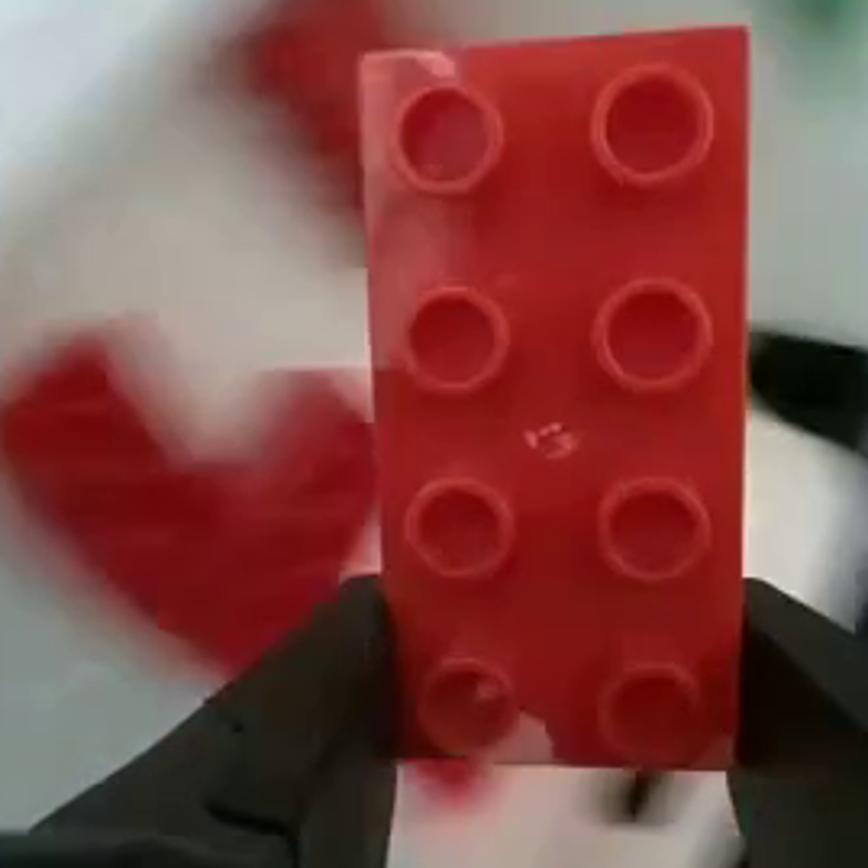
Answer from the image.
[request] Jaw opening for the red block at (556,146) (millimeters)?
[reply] 31
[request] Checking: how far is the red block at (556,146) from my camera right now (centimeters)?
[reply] 8.5
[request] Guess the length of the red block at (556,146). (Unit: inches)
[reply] 2.4
